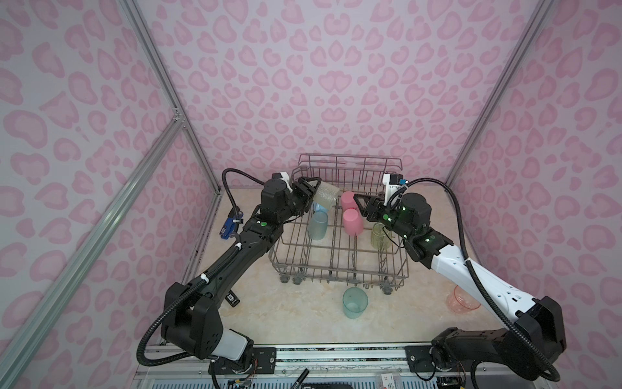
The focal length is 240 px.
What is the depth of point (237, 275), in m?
0.509
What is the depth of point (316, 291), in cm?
89.5
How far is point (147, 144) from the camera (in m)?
0.796
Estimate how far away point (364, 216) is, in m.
0.691
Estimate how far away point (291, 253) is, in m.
0.971
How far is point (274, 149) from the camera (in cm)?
109.9
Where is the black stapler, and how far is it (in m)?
(232, 298), 0.843 m
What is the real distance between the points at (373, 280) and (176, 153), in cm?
89.2
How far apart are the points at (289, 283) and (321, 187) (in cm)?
40.4
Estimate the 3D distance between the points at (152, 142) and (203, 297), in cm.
64.2
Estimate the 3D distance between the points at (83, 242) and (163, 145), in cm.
38.1
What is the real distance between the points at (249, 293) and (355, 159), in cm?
73.6
